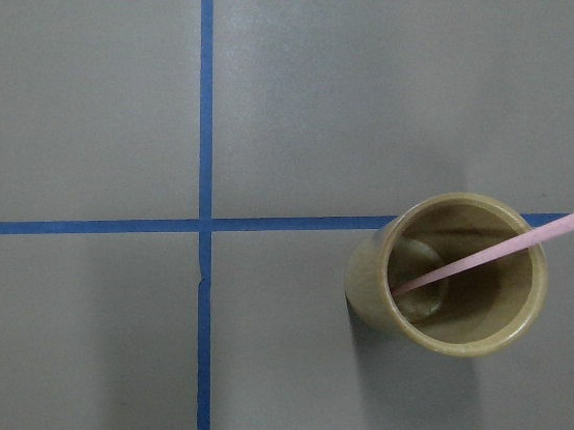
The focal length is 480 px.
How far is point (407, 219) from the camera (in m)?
0.243
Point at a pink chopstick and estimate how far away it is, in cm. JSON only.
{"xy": [560, 227], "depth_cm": 22.2}
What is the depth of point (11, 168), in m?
0.394
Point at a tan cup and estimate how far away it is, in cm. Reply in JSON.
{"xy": [470, 313], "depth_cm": 30.0}
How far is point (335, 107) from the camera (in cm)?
38.4
